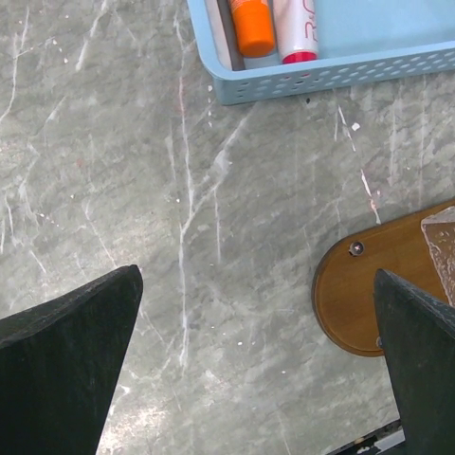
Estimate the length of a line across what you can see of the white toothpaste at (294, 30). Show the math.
Physical size: about 3.2 cm
Edge pixels: (276, 32), (316, 28)
Size in pixels = sqrt((316 - 276)^2 + (32 - 28)^2) = 40 px
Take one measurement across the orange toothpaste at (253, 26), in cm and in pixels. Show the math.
Physical size: about 2.9 cm
Edge pixels: (236, 30), (272, 23)
Size in pixels = sqrt((272 - 236)^2 + (30 - 23)^2) = 37 px
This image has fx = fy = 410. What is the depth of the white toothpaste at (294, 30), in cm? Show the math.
Depth = focal length * physical size / size in pixels = 410 * 3.2 / 40 = 32.8 cm
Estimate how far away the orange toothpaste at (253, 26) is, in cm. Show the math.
Depth = focal length * physical size / size in pixels = 410 * 2.9 / 37 = 32.1 cm
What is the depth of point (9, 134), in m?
0.30
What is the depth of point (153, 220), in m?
0.32
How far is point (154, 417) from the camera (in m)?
0.32
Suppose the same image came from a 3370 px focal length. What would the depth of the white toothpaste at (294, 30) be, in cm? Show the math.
Depth = focal length * physical size / size in pixels = 3370 * 3.2 / 40 = 269.6 cm
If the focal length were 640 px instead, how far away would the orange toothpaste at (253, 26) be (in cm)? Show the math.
Depth = focal length * physical size / size in pixels = 640 * 2.9 / 37 = 50.2 cm
